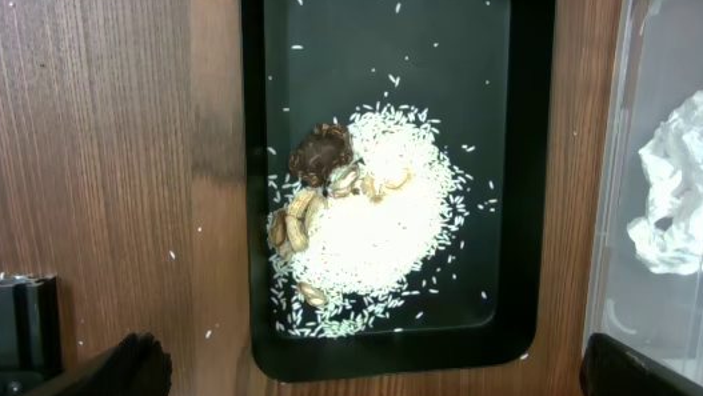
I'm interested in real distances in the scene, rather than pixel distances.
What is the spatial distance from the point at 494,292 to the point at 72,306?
0.291m

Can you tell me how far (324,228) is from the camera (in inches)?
11.65

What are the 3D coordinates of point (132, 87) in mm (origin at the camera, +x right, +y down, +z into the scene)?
(-136, -69, 277)

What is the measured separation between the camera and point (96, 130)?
278 mm

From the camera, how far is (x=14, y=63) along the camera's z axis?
26.9 cm

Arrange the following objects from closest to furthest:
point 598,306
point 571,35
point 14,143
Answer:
point 14,143 → point 571,35 → point 598,306

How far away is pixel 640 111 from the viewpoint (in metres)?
0.312

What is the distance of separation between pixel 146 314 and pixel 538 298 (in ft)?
0.916

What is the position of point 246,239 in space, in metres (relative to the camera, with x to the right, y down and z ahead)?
(-0.070, 0.028, 0.296)

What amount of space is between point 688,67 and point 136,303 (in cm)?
43.0

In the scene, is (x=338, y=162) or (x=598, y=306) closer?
(x=338, y=162)

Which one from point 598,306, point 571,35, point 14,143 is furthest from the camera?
point 598,306

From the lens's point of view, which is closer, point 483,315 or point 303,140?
point 303,140

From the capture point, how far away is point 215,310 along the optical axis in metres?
0.300

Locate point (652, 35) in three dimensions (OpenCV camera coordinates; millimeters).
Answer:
(223, -120, 306)

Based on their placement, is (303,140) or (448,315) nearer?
(303,140)

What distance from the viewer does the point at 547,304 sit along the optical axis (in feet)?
1.078

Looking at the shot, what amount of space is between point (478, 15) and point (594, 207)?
168mm

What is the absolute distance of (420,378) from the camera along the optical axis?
0.324 meters

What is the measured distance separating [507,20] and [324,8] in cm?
12.6

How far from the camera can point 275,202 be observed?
0.292 metres

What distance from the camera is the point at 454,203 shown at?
307 millimetres

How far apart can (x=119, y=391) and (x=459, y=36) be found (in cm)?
28.3
